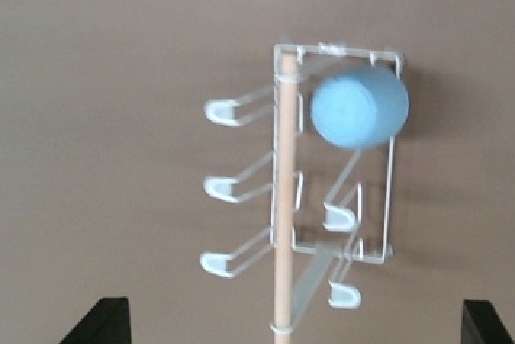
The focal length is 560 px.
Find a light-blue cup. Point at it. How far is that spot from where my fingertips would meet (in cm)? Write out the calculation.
Where the fingertips would meet: at (295, 333), depth: about 16.4 cm
Light-blue cup: at (360, 108), depth: about 43.3 cm
Forward = object depth - fingertip depth = 43.3 - 16.4 = 26.9 cm
Right of the fingertips: about 3.3 cm
Down from the fingertips: about -7.2 cm
Distance = sqrt(forward^2 + right^2 + down^2) = sqrt(26.9^2 + 3.3^2 + (-7.2)^2) = 28.0 cm
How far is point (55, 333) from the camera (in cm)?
77.5
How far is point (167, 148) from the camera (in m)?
0.668
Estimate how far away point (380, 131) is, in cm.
44.8
